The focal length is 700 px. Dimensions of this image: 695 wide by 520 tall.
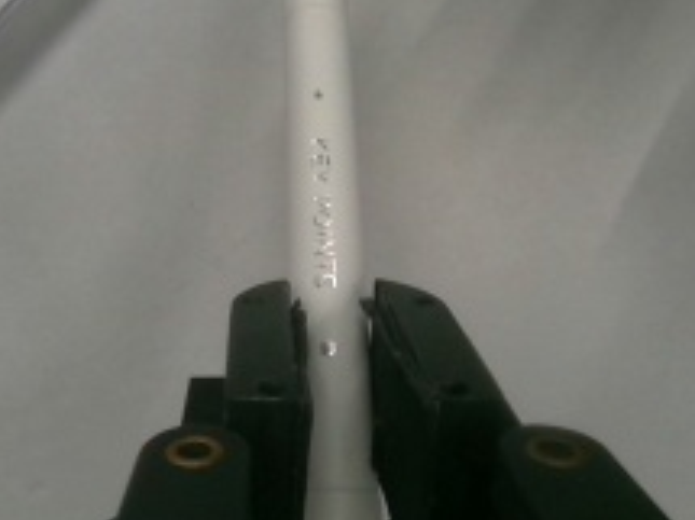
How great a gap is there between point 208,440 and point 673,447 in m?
0.130

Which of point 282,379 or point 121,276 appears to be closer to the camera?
point 282,379

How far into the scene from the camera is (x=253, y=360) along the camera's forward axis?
0.081 metres

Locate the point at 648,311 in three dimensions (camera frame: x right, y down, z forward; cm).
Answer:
(7.1, 1.3, 17.7)

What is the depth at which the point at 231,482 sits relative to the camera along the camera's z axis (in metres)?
0.065

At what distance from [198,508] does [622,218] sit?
15.2 centimetres

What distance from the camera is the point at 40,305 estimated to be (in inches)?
6.17

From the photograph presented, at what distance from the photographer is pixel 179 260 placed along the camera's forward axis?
0.166 metres

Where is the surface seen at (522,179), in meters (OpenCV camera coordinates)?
(0.043, -0.020, 0.187)

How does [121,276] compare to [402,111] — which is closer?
[121,276]

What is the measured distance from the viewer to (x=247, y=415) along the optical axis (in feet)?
0.241

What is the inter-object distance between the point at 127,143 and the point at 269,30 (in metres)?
0.052

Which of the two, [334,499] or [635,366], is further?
[635,366]

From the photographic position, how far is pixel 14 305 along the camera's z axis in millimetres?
156

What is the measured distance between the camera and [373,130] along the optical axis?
18.7 centimetres

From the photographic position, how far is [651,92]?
0.203 meters

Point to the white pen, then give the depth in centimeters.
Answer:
[321, 188], 9.6 centimeters

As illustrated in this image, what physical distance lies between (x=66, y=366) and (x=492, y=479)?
0.368 feet
